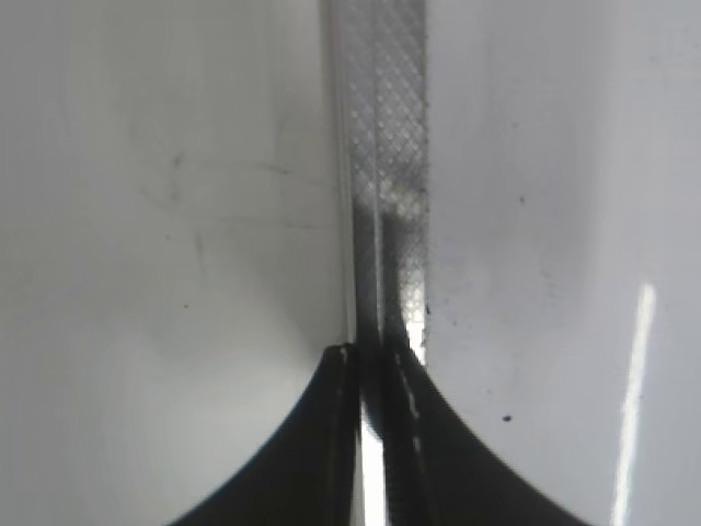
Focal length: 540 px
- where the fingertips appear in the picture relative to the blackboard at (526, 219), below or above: below
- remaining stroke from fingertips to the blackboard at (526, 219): 1.0 cm
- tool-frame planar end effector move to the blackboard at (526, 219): right by 3.4 cm, up by 4.0 cm
